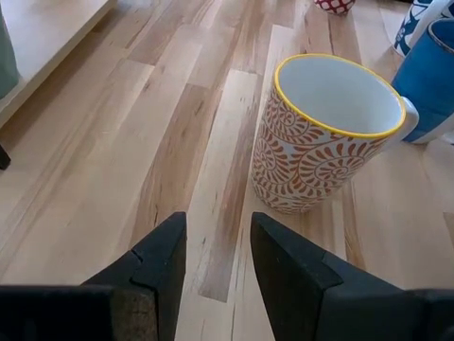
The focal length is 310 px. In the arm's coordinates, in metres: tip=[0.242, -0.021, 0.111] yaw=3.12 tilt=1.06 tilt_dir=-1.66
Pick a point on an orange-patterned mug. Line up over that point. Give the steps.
Orange-patterned mug: at (335, 117)
Where the gripper would land: (191, 322)
Offset right in the picture ≈ 0.108 m
Offset up in the picture ≈ 0.134 m
Picture right, in the arm's axes = (cos(yaw), sin(yaw)) = (cos(3.12), sin(3.12)) = (-1.000, 0.022)
Picture up, in the arm's axes = (-sin(yaw), cos(yaw)) = (-0.022, -1.000)
Move = offset right * picture right + offset up * picture up = 0.108 * (-1.000, 0.022) + 0.134 * (-0.022, -1.000) = (-0.111, -0.132) m
New position = tip + move = (0.242, -0.021) + (-0.111, -0.132) = (0.131, -0.153) m
Distance to move = sqrt((-0.111)^2 + (-0.132)^2) = 0.172 m
Already lined up (within 0.02 m)? 0.172 >= 0.02, so no
